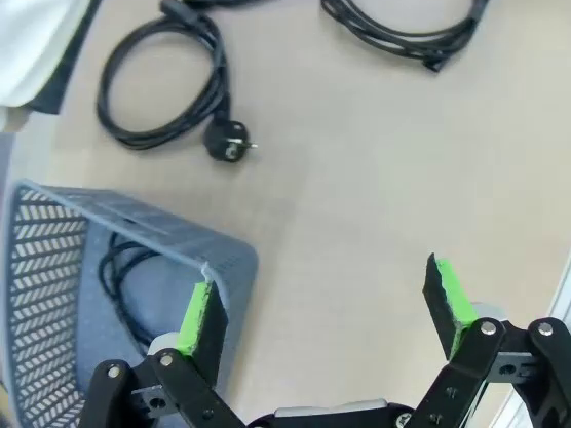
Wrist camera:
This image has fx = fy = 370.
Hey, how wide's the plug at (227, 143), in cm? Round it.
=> 4 cm or so.
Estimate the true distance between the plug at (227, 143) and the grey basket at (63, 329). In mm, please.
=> Straight line: 304 mm.
